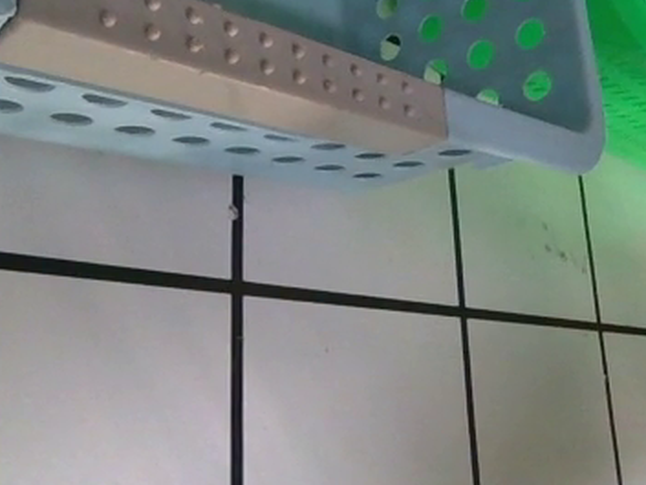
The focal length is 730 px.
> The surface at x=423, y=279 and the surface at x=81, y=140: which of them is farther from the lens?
The surface at x=423, y=279
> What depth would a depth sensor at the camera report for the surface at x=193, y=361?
About 185 millimetres
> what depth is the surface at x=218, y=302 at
About 194 millimetres
